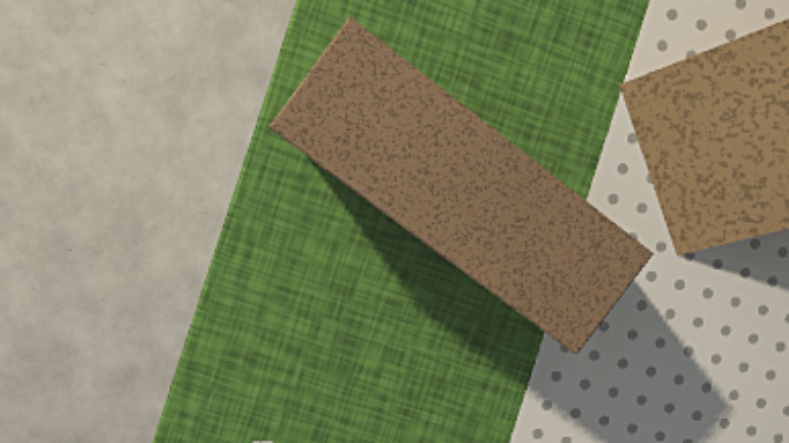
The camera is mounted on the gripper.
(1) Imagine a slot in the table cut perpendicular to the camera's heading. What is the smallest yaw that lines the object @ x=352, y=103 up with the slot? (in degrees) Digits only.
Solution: 37
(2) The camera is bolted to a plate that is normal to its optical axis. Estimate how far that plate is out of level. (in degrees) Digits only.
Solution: 3
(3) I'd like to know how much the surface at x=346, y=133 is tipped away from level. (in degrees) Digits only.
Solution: 0
